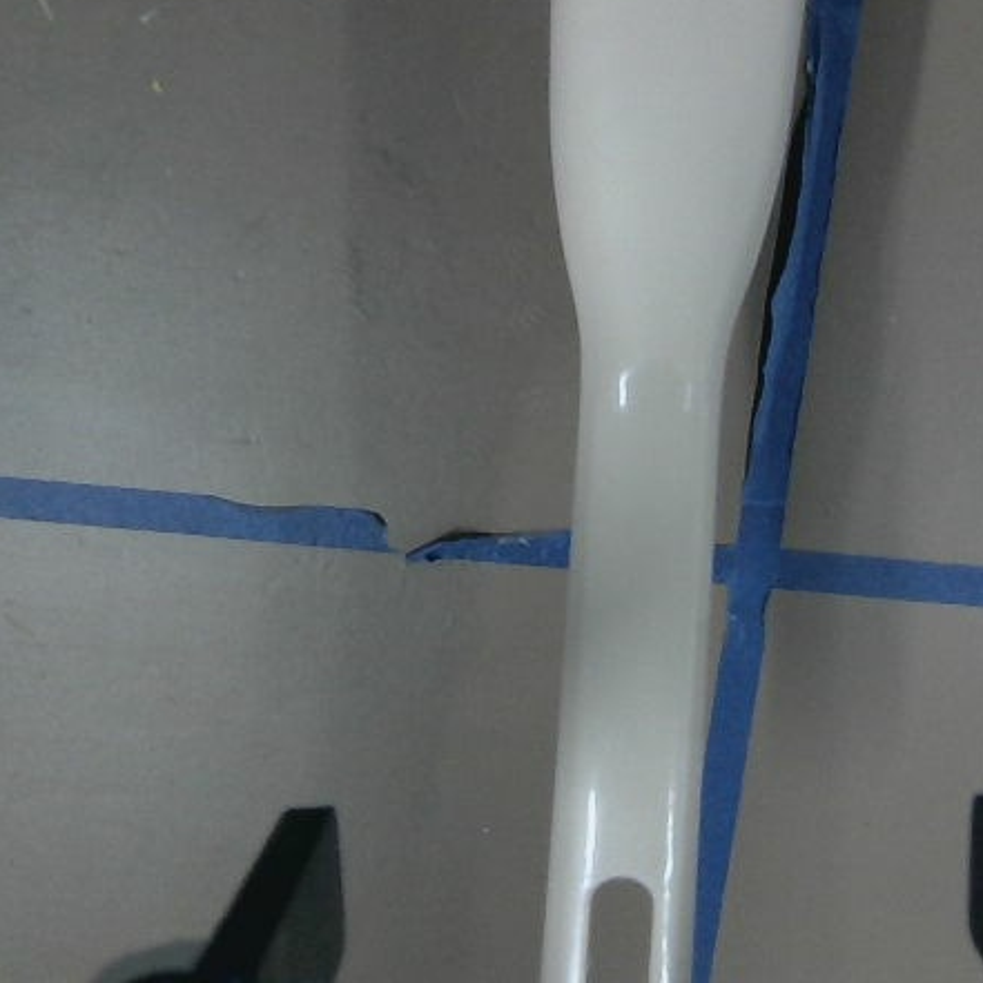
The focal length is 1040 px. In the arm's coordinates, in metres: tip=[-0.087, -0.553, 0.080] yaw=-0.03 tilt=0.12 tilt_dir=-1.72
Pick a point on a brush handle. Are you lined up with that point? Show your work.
Brush handle: pixel (678, 7)
Spot straight below the gripper: (646, 811)
Offset right in the picture ≈ 0.007 m
Offset up in the picture ≈ 0.121 m
Picture right, in the arm's axes = (cos(yaw), sin(yaw)) = (cos(-0.03), sin(-0.03)) = (1.000, -0.030)
Picture up, in the arm's axes = (-sin(yaw), cos(yaw)) = (0.030, 1.000)
Move = offset right × picture right + offset up × picture up = 0.007 × (1.000, -0.030) + 0.121 × (0.030, 1.000) = (0.011, 0.121) m
Goal = tip + move = (-0.087, -0.553) + (0.011, 0.121) = (-0.076, -0.432) m
Length of the move = √(0.011² + 0.121²) = 0.121 m
Lined up (within 0.02 m)? 0.121 ≥ 0.02, so no
